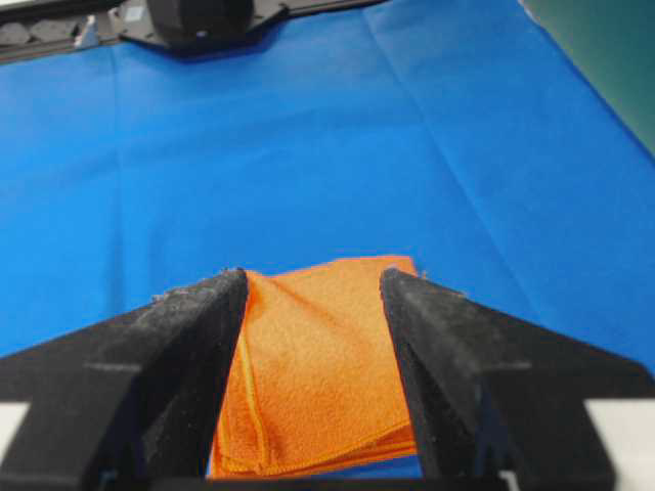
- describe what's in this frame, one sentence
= A black two-finger gripper is over a folded orange cloth lying on a blue covering, with a dark object at the top left and a green area in the top right corner.
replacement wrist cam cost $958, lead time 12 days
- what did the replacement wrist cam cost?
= $958
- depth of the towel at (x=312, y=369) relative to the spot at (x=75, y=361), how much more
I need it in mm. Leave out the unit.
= 318
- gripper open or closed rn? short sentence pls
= The gripper is open, with a clear gap between the fingers.
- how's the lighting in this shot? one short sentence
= The scene is evenly and brightly lit.
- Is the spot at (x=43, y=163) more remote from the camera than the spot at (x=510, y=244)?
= yes
